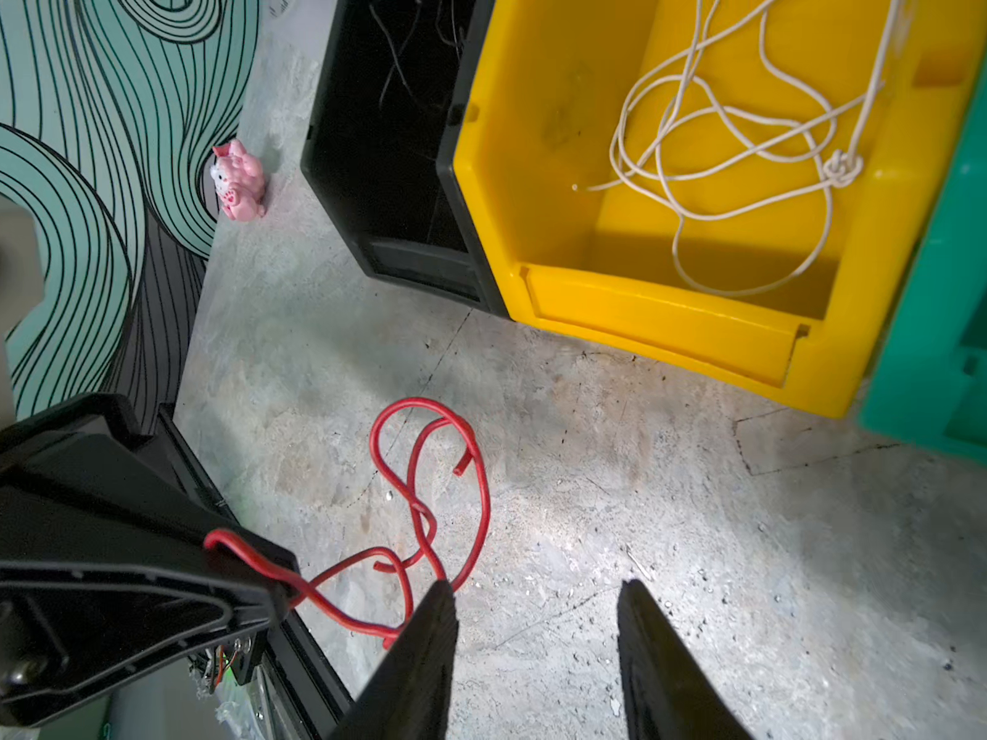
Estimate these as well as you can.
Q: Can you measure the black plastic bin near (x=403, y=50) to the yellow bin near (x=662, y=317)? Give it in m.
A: 0.193 meters.
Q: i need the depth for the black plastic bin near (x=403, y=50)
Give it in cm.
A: 21.3 centimeters.
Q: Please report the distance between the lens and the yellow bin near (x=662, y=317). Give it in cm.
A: 12.9 centimeters.
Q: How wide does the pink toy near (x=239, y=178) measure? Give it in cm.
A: 4.5 centimeters.
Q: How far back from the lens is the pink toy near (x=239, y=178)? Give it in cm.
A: 40.3 centimeters.
